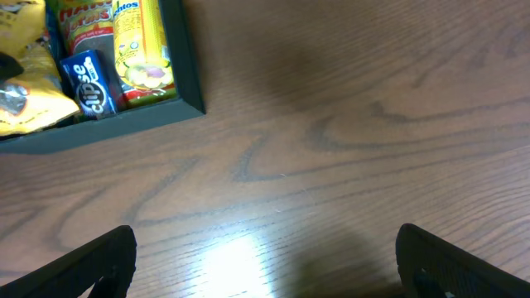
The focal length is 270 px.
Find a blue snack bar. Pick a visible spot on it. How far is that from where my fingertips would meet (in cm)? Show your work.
Where the fingertips would meet: pixel (262, 246), depth ~ 9.5 cm
Blue snack bar: pixel (96, 98), depth ~ 27.0 cm
Forward = object depth - fingertip depth = 27.0 - 9.5 = 17.5 cm
Right of the fingertips ~ -16.8 cm
Down from the fingertips ~ -8.4 cm
Total distance = sqrt(forward**2 + right**2 + down**2) = sqrt(17.5**2 + (-16.8)**2 + (-8.4)**2) = 25.7 cm
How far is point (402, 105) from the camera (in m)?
0.303
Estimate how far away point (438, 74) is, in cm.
30.4
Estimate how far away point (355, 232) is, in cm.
29.7
